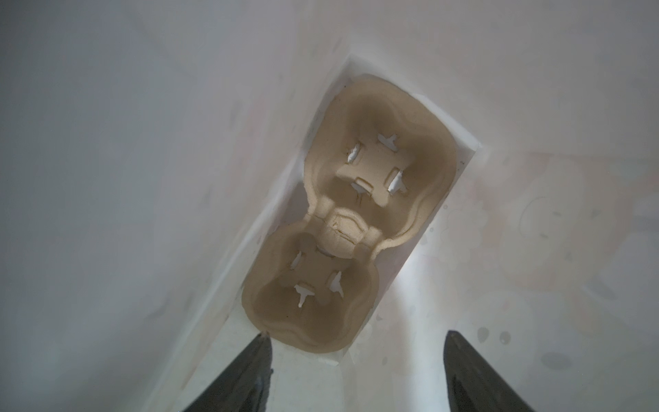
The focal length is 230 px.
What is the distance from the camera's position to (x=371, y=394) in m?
0.24

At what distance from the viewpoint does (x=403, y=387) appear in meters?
0.08

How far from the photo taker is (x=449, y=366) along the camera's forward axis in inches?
3.10

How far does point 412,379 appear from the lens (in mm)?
68

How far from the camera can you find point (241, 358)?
0.08 metres

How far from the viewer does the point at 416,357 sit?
207 mm
